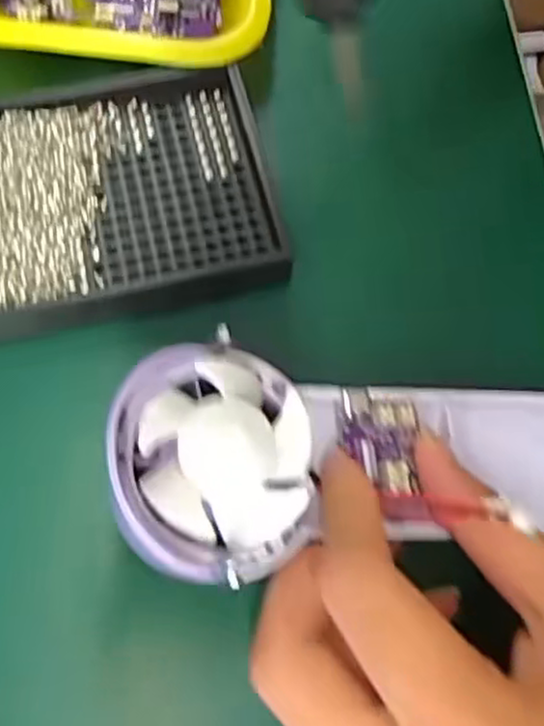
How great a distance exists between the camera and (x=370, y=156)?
0.272 m

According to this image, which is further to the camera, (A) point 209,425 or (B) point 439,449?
(B) point 439,449

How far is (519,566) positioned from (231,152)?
16.7 cm

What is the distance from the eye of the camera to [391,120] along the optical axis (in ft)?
0.882

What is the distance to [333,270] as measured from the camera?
28.0 cm

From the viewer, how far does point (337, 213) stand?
0.911ft

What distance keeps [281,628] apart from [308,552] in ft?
0.073

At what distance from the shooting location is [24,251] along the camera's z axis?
242 mm

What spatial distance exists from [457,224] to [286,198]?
2.59 inches

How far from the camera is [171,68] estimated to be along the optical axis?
26.5 cm

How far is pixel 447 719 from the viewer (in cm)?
16.4

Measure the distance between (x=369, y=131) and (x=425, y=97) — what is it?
0.078 feet

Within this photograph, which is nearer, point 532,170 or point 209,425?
point 209,425

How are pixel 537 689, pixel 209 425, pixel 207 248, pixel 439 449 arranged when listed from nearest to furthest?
pixel 537 689 < pixel 209 425 < pixel 439 449 < pixel 207 248

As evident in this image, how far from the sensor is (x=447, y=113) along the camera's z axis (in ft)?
0.873

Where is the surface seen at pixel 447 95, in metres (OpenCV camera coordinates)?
(0.065, -0.100, 0.264)

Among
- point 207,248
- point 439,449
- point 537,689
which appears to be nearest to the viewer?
point 537,689

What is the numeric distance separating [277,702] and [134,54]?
221 mm

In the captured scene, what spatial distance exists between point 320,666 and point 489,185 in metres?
0.175

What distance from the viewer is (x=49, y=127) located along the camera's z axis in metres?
0.259

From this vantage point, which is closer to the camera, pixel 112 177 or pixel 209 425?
pixel 209 425

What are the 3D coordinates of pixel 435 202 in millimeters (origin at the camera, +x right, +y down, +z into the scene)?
(61, -61, 273)

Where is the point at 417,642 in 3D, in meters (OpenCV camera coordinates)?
(0.031, 0.059, 0.173)
